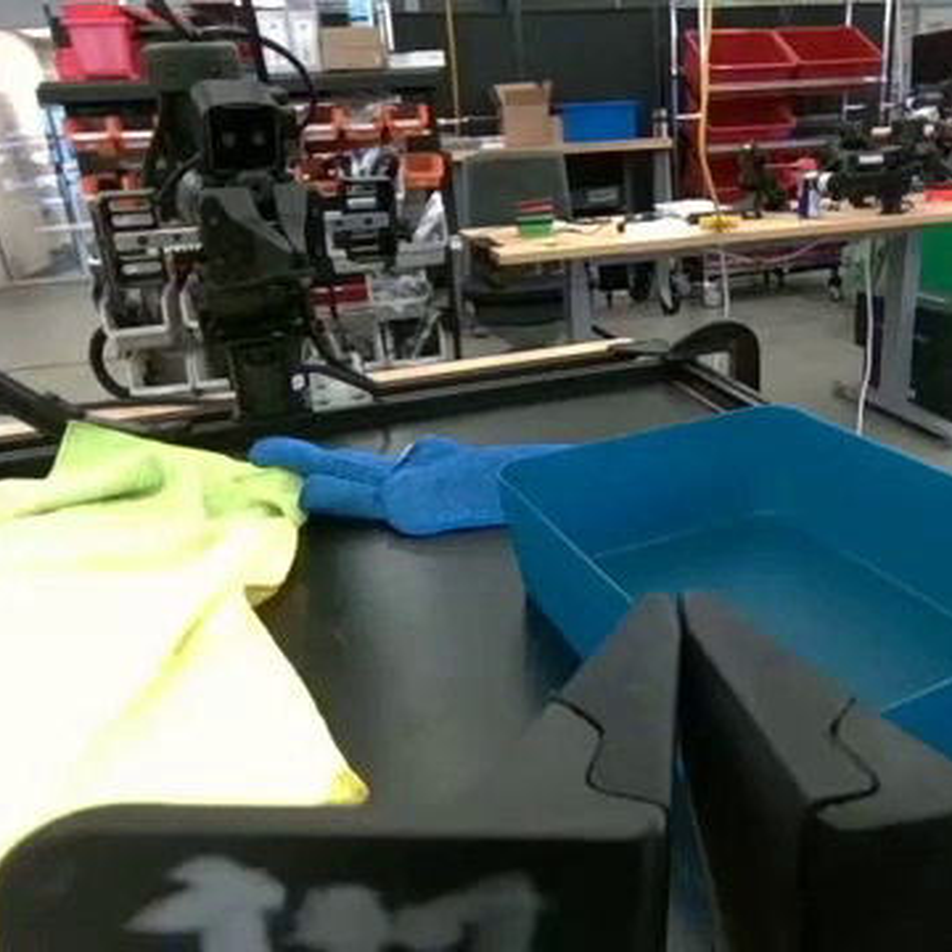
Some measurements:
[request] Which lateral side of the yellow towel at [51, 675], as seen in the photo, are the fingertips on?
(A) right (B) left
[reply] A
[request] Pretend the robot grabs the blue towel at [429, 493] and brings it to the yellow towel at [51, 675]. Does the gripper carry it left or right in the frame?
(A) right (B) left
[reply] B
[request] What vertical direction in the picture is the blue towel at [429, 493] from the yellow towel at [51, 675], up or down?
(A) down (B) up
[reply] B
